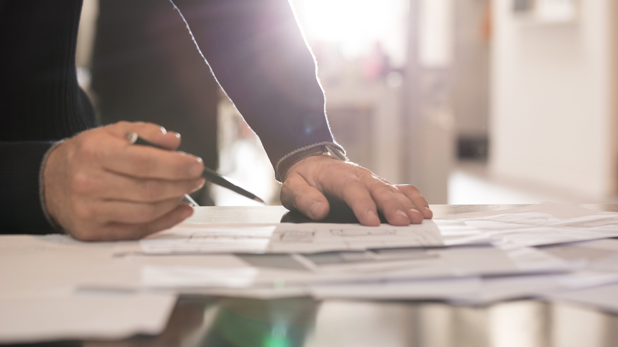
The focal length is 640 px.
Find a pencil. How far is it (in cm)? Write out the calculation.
Pixel: (205, 175)
Opposite edges: (126, 135), (263, 203)
Size in the image = √((263 - 126)² + (203 - 135)²) = 153 px
Real size ≈ 12.3 cm
Depth = focal length × real size / size in the image = 640 × 12.3 / 153 = 51.5 cm
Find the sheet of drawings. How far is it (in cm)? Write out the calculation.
Pixel: (303, 238)
Opposite edges: (139, 242), (483, 235)
Size in the image = √((483 - 139)² + (242 - 235)²) = 344 px
Real size ≈ 26.5 cm
Depth = focal length × real size / size in the image = 640 × 26.5 / 344 = 49.3 cm
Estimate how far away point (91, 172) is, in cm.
47.7
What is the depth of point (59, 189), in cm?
51.1
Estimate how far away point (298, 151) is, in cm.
74.3
